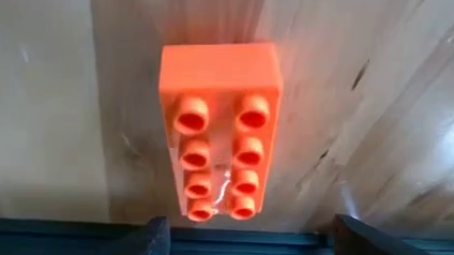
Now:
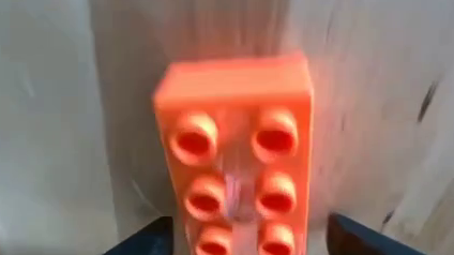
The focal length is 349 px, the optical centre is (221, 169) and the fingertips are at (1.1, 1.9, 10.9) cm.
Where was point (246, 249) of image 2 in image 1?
[221, 186]
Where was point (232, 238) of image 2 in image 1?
[212, 180]
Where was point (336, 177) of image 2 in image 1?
[288, 126]
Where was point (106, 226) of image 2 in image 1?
[93, 166]
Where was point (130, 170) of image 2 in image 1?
[118, 125]
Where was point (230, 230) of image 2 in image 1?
[210, 175]
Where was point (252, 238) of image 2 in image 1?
[226, 179]
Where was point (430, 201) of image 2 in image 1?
[355, 143]
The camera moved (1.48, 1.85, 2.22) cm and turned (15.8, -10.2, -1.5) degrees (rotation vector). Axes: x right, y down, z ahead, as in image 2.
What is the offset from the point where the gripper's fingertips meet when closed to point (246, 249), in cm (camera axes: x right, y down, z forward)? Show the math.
Same point in image 1: (221, 186)
Lens distortion: small
Corrected for the turn = (221, 186) rotated by (-15.8, 10.2, 1.5) degrees = (284, 289)
Shift in y = 289 - 249 = 40 px
Pixels from centre = 289 - 169 = 120 px
Depth = (focal length * move down - pixels from centre * move ahead) / shift = (349 * 1.85 - 120 * 2.22) / 40 = (645.65 - 266.4) / 40 = 379.25 / 40 = 9.5 cm
Right of the camera = (x - centre x) * depth / focal length = (246 - 221) * 9.5 / 349 = 0.7 cm
Down from the camera = (y - centre y) * depth / focal length = (249 - 169) * 9.5 / 349 = 2.2 cm
From the fingertips = (right, down, depth) - fingertips = (0.7, 2.2, 9.5) - (1.1, 1.9, 10.9) = (-0.4, 0.3, -1.4) cm
Between the fingers? yes
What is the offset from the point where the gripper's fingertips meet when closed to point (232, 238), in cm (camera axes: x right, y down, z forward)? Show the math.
Same point in image 1: (212, 180)
Lens distortion: small
Corrected for the turn = (212, 180) rotated by (-15.8, 10.2, 1.5) degrees = (274, 281)
Shift in y = 281 - 238 = 43 px
Pixels from centre = 281 - 169 = 112 px
Depth = (focal length * move down - pixels from centre * move ahead) / shift = (349 * 1.85 - 112 * 2.22) / 43 = (645.65 - 248.64) / 43 = 397.01 / 43 = 9.2 cm
Right of the camera = (x - centre x) * depth / focal length = (232 - 221) * 9.2 / 349 = 0.3 cm
Down from the camera = (y - centre y) * depth / focal length = (238 - 169) * 9.2 / 349 = 1.8 cm
From the fingertips = (right, down, depth) - fingertips = (0.3, 1.8, 9.2) - (1.1, 1.9, 10.9) = (-0.8, -0.1, -1.7) cm
Between the fingers? yes
